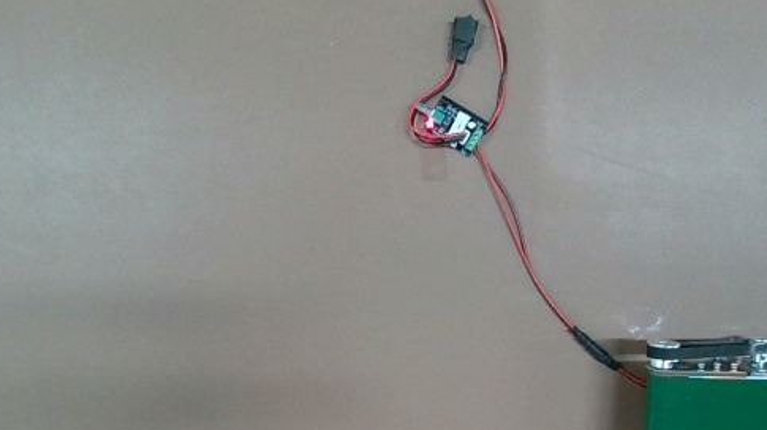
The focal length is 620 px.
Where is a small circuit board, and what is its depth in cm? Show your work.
Pixel: (449, 119)
Endpoints: (431, 110), (478, 140)
Apparent span = √((478 − 431)² + (140 − 110)²) = 56 px
True span ≈ 4.9 cm
Distance = focal length × true span ÷ apparent span = 620 × 4.9 ÷ 56 = 54.2 cm
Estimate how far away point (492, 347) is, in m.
0.588
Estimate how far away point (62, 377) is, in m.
0.595
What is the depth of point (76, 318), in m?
0.586
